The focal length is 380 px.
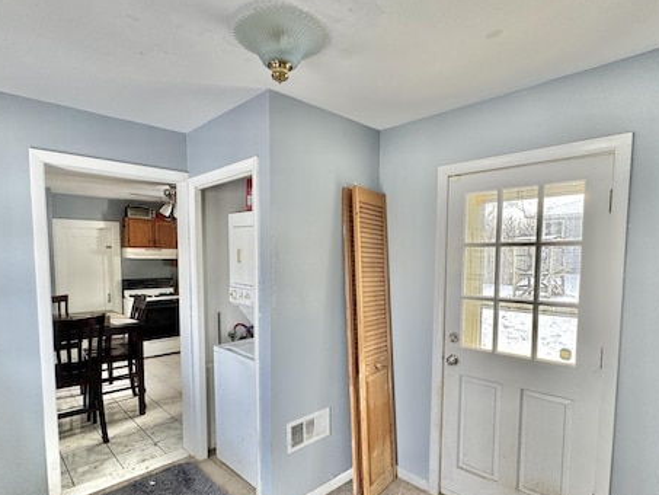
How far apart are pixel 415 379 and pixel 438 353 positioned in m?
0.27

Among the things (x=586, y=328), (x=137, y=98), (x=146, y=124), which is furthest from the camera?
(x=146, y=124)

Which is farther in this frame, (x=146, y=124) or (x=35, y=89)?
(x=146, y=124)

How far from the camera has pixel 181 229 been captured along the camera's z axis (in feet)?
9.20

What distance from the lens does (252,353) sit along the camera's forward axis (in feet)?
8.24

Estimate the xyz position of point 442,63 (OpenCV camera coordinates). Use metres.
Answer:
(0.50, -0.80, 1.77)

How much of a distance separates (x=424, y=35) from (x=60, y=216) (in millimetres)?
5208

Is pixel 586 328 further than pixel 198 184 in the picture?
No

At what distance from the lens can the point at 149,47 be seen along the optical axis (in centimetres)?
165

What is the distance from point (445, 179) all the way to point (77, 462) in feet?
10.4

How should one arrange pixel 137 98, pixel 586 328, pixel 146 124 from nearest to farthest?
pixel 586 328
pixel 137 98
pixel 146 124

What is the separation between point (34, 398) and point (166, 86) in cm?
185

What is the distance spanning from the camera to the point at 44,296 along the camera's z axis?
2.14 metres

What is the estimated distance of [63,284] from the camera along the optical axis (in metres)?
5.00

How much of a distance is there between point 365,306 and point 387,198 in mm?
757

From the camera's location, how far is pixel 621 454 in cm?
162

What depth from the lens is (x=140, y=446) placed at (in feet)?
9.38

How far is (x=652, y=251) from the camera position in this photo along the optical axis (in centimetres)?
161

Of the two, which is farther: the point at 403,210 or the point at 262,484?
the point at 403,210

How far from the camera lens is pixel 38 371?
2097 mm

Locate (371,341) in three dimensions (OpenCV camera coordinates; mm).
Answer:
(269, 607, 2385)

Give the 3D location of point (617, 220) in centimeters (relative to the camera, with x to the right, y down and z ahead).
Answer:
(126, -11, 170)

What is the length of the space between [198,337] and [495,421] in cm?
202
